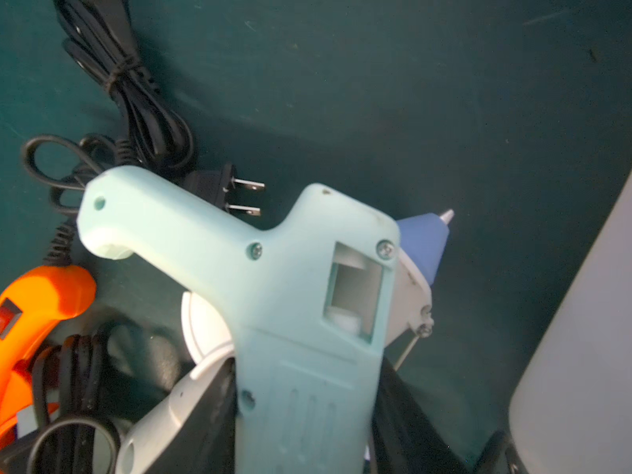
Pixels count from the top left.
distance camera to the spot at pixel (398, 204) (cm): 13.8
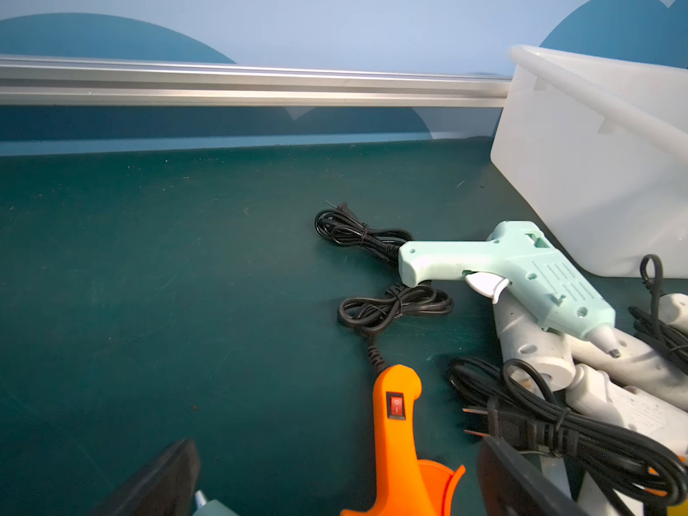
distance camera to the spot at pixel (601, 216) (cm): 26.1
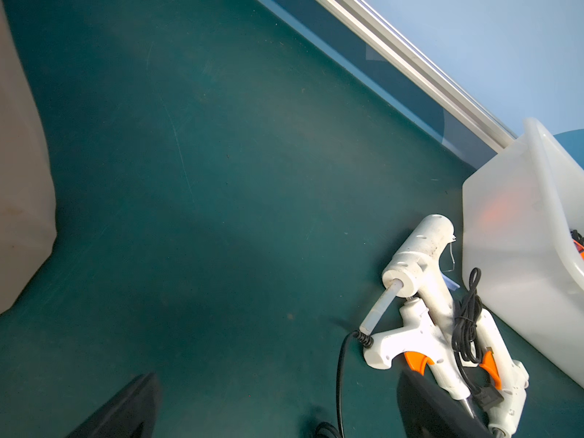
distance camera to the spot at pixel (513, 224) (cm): 31.4
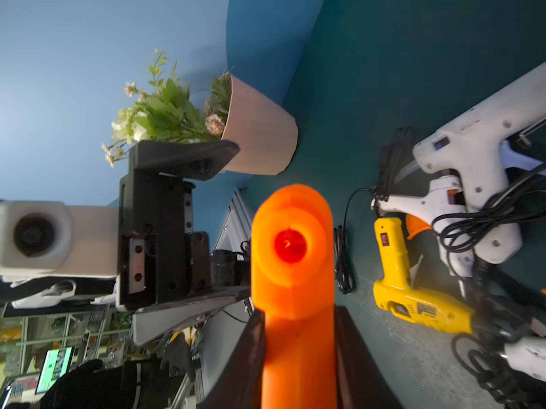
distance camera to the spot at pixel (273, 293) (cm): 7.1
